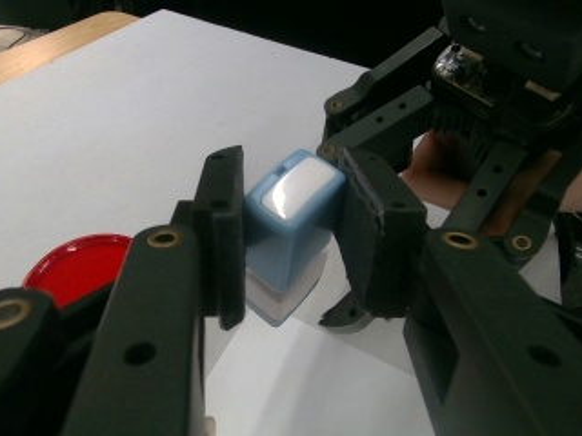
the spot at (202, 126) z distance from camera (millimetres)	349
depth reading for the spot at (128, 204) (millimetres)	272
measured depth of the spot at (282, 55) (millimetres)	474
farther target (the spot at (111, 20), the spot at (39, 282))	spot at (111, 20)
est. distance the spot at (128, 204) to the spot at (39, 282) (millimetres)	84
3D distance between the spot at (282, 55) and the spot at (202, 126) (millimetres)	182
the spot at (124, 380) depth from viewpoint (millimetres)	48
